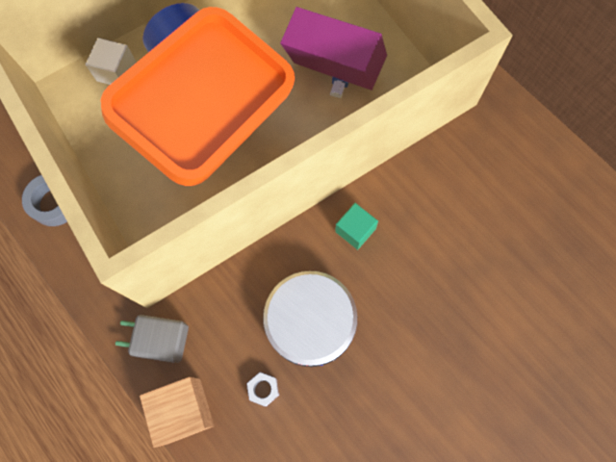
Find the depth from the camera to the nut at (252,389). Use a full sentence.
The z-distance from the camera to the nut at (252,389) is 0.513 metres.
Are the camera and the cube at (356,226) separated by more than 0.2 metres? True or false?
true
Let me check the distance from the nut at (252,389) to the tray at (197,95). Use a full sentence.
The real-world distance between the nut at (252,389) and the tray at (197,95) is approximately 0.266 metres.
